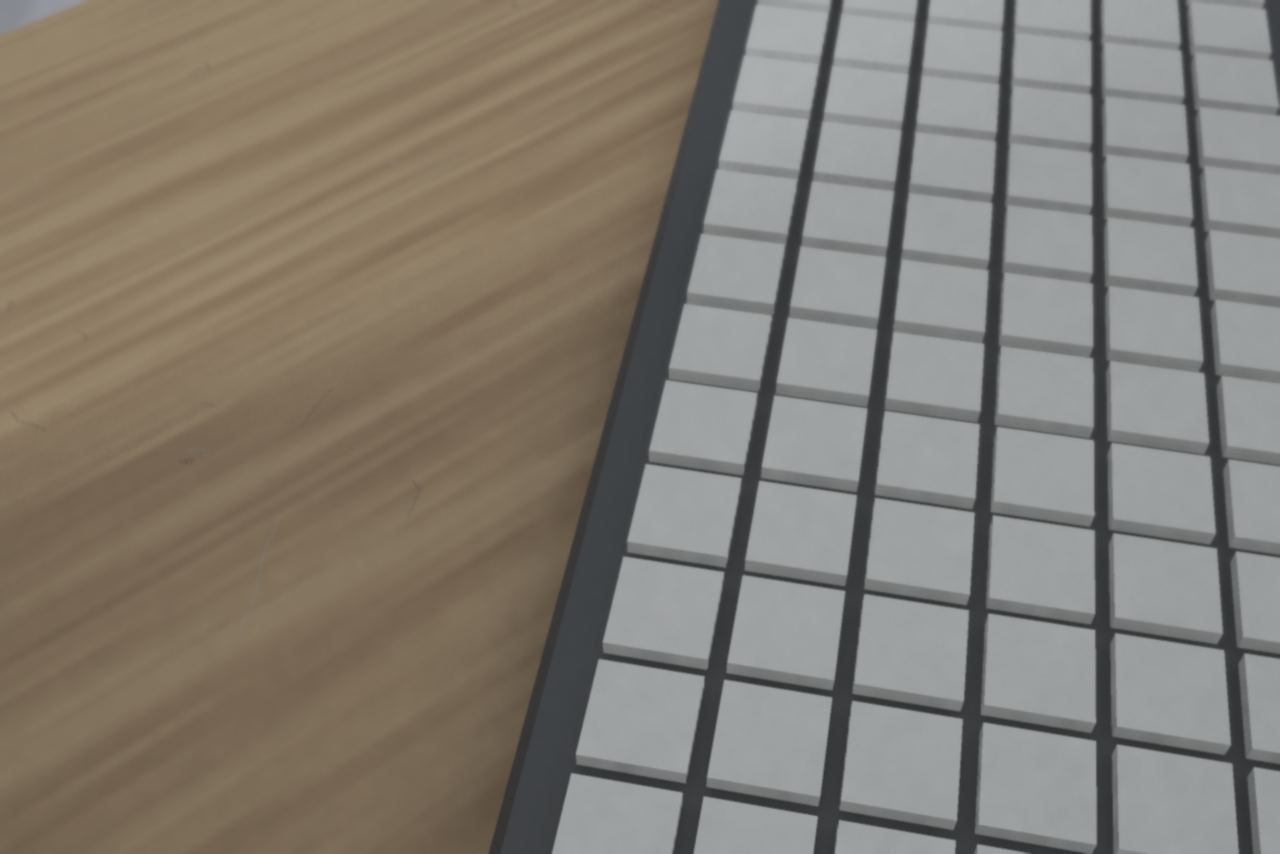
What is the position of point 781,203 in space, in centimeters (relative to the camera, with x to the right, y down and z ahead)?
(2.7, -4.3, 28.7)

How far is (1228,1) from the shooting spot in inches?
13.06

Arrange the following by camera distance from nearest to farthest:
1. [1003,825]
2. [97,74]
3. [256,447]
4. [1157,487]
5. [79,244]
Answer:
1. [1003,825]
2. [1157,487]
3. [256,447]
4. [79,244]
5. [97,74]

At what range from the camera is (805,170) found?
298mm

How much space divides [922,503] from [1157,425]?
0.143 feet

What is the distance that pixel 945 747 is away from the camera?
21.2 cm

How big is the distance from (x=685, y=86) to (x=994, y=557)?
0.151 meters

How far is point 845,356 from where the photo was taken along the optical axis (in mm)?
261

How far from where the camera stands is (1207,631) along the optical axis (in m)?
0.225

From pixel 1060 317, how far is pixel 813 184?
0.055 metres

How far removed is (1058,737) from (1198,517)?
4.9cm

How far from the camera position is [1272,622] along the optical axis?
0.741 ft

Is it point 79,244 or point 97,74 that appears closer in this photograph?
point 79,244

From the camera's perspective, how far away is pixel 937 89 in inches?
12.21

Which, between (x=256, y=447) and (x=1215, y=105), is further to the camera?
(x=1215, y=105)

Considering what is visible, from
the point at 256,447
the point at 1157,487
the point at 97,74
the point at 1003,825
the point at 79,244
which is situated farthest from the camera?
the point at 97,74

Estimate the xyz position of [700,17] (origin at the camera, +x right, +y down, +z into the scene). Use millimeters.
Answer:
(15, -98, 356)

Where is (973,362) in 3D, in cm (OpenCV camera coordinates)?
(5.9, -1.1, 26.0)

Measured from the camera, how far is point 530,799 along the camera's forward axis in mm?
211

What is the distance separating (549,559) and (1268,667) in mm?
115

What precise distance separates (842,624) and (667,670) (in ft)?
0.096

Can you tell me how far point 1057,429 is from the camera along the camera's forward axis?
25.3cm

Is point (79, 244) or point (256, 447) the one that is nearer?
point (256, 447)
